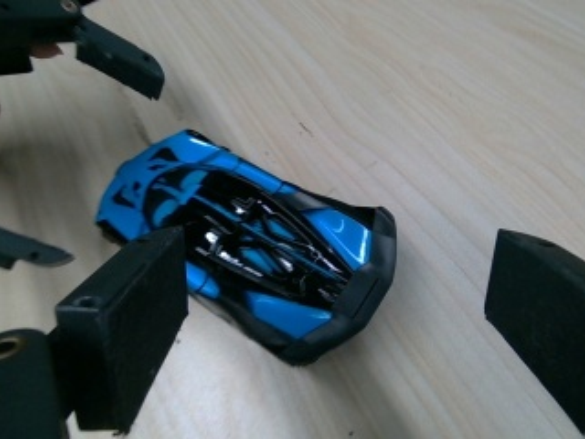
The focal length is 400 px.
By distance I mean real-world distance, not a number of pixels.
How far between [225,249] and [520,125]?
6.42 inches

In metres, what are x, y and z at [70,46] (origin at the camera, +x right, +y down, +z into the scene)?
(-0.170, -0.132, 0.304)

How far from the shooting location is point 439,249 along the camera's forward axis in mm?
177

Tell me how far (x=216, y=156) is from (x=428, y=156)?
107 mm

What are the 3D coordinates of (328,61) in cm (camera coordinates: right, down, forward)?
(2.2, -10.0, 25.0)

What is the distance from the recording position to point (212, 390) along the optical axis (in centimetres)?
16.3

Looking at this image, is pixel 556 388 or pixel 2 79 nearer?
pixel 556 388

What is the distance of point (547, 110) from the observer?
0.674 feet

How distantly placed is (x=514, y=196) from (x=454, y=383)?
9.1 cm

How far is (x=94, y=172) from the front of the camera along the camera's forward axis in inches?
9.22

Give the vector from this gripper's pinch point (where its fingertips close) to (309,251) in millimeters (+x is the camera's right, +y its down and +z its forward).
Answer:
(-4, 6, 42)

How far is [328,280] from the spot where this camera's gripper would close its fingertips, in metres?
0.04

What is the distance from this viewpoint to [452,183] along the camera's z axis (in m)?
0.19

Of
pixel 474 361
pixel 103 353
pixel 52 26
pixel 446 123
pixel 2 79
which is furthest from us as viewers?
pixel 2 79

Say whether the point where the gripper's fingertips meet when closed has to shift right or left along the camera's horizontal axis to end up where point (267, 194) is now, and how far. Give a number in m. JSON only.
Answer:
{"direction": "left", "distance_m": 0.021}

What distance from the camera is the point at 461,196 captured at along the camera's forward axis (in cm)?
18.8

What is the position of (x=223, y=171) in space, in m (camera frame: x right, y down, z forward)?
(-0.031, -0.022, 0.180)

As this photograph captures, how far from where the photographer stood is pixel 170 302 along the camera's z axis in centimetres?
8.6

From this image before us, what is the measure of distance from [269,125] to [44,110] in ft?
0.53

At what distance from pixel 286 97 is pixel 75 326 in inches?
7.93

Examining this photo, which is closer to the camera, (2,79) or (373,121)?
(373,121)

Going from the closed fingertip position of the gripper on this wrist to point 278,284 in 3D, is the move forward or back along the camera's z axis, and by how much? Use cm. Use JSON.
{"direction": "forward", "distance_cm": 3.8}

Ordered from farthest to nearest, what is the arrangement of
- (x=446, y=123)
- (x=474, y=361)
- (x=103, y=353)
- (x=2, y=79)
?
1. (x=2, y=79)
2. (x=446, y=123)
3. (x=474, y=361)
4. (x=103, y=353)

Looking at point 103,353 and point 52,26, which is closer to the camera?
point 103,353

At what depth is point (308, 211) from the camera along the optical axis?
0.16m

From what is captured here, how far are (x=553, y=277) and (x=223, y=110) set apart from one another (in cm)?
20.6

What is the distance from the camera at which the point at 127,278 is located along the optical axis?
0.07 m
